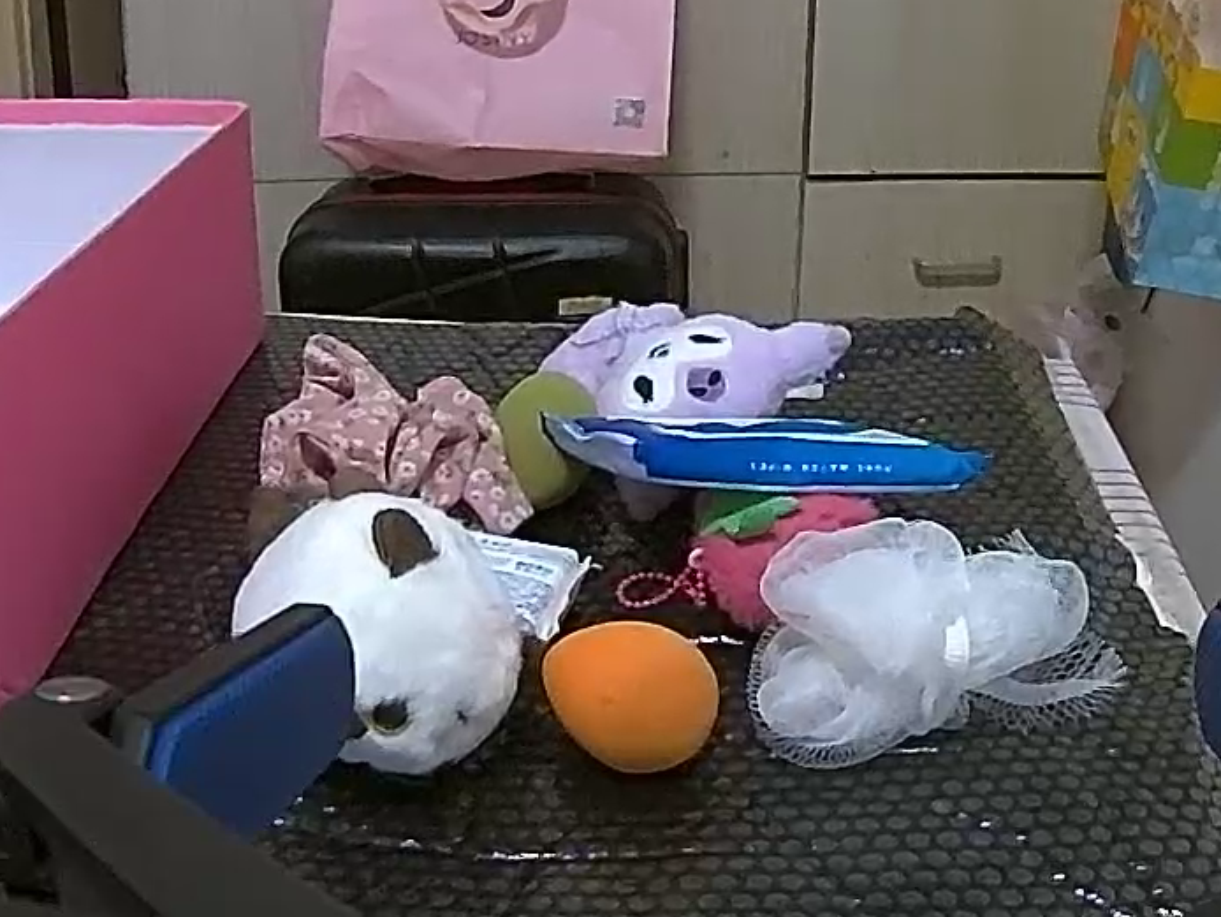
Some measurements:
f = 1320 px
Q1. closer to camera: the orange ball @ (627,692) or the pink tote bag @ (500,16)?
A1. The orange ball, I think.

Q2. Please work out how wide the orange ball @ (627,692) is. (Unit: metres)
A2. Something like 0.043 m.

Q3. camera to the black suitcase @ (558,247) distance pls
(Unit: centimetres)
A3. Its depth is about 111.3 cm.

